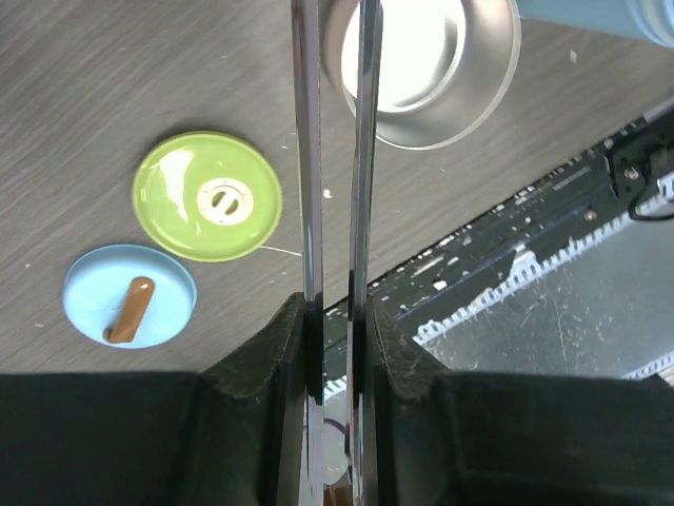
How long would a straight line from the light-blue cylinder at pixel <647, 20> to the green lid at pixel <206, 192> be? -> 29.0 cm.
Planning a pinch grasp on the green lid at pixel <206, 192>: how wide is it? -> 11.4 cm.
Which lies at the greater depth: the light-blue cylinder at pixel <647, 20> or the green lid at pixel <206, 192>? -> The green lid.
